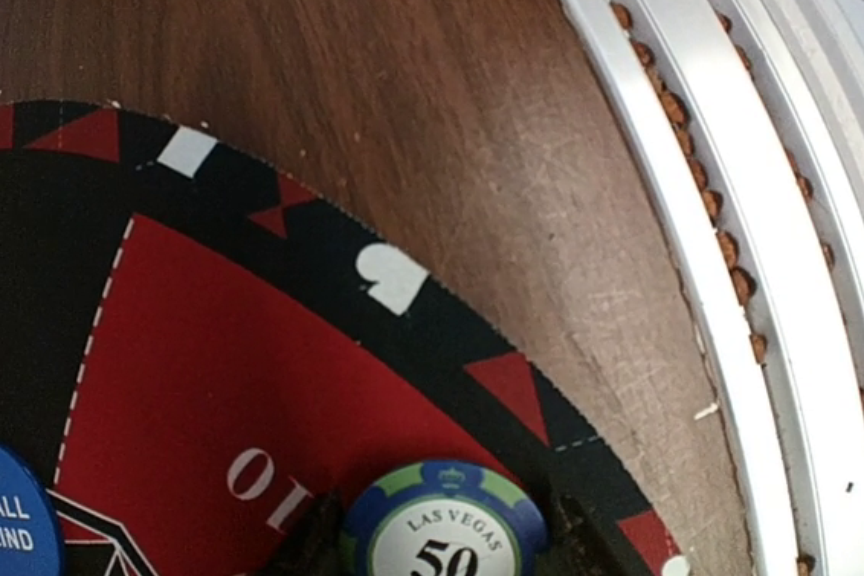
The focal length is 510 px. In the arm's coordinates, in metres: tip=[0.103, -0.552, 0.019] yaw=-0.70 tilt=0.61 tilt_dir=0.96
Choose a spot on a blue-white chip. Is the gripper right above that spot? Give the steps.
Blue-white chip: pixel (443, 533)
Spot straight below the gripper: (444, 521)
Error right in the picture ≈ 0.000 m
Error up in the picture ≈ 0.001 m
Picture right, in the arm's axes = (cos(yaw), sin(yaw)) = (cos(-0.70), sin(-0.70)) = (0.765, -0.644)
Picture up, in the arm's axes = (-sin(yaw), cos(yaw)) = (0.644, 0.765)
Move = error right * picture right + error up * picture up = 0.000 * (0.765, -0.644) + 0.001 * (0.644, 0.765) = (0.001, 0.001) m
Goal = tip + move = (0.103, -0.552) + (0.001, 0.001) = (0.104, -0.551) m
Distance to move = sqrt(0.001^2 + 0.001^2) = 0.001 m
Lined up (within 0.02 m)? 0.001 < 0.02, so yes
